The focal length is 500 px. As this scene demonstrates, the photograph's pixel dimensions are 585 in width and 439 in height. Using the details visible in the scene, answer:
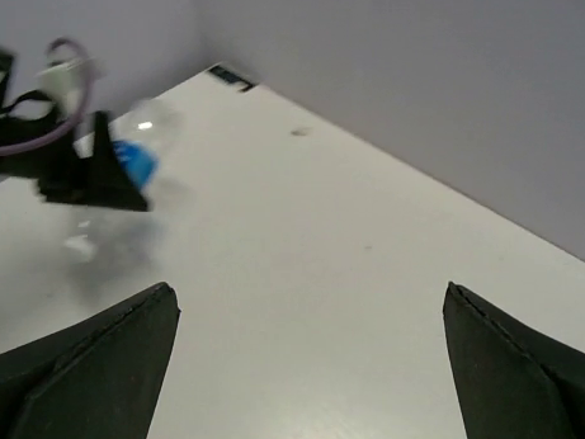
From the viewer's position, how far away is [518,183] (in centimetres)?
62.4

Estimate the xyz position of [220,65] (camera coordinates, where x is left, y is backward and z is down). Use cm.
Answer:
(13.7, -97.6, -29.5)

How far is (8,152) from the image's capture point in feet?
1.562

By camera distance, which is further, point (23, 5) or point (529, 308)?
point (23, 5)

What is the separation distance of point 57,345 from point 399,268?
56.3 centimetres

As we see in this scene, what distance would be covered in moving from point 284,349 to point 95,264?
11.22 inches

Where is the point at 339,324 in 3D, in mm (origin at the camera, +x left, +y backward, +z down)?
(-56, -582, 124)

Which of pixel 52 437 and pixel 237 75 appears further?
pixel 237 75

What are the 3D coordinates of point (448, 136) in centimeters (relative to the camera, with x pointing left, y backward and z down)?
(-21.3, -66.7, -11.3)

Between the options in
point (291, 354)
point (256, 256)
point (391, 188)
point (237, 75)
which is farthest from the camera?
point (237, 75)

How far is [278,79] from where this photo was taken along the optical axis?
875mm

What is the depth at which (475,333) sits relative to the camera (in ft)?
0.367

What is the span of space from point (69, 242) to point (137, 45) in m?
0.384

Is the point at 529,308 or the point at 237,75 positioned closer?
the point at 529,308

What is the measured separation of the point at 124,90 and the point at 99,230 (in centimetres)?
31.8

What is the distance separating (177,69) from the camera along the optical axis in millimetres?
971

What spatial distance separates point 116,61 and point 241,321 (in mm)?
534

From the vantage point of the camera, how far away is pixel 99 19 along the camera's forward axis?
0.820 metres

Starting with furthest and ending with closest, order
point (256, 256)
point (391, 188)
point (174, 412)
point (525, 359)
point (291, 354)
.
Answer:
point (391, 188) > point (256, 256) > point (291, 354) > point (174, 412) > point (525, 359)

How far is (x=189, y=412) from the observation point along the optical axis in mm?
526

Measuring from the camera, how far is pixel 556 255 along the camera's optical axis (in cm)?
62.3

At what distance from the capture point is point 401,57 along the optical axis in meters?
0.652

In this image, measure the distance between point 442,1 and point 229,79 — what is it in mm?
474
